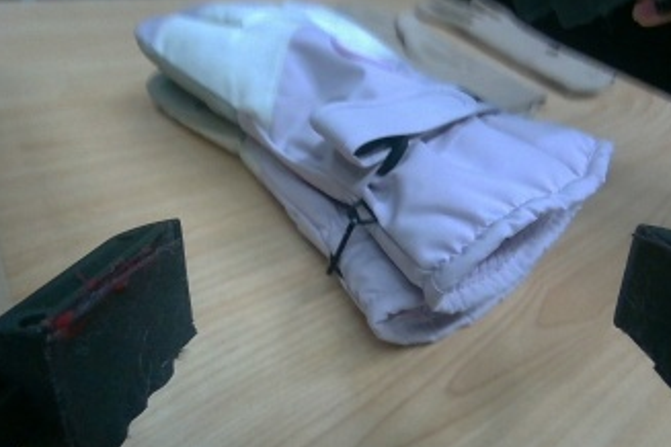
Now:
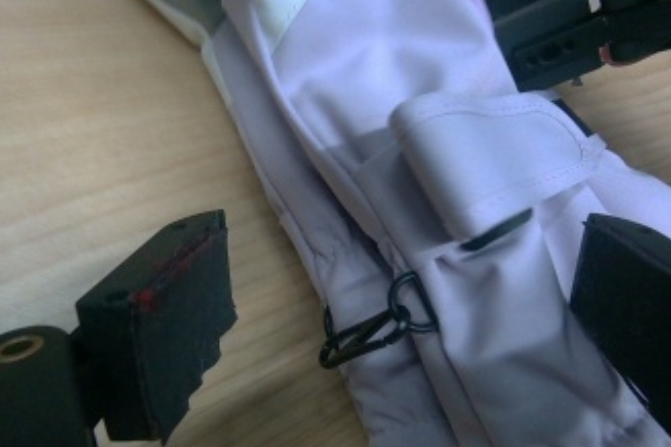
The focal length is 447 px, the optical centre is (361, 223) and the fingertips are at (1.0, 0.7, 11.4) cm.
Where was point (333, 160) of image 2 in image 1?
[306, 165]
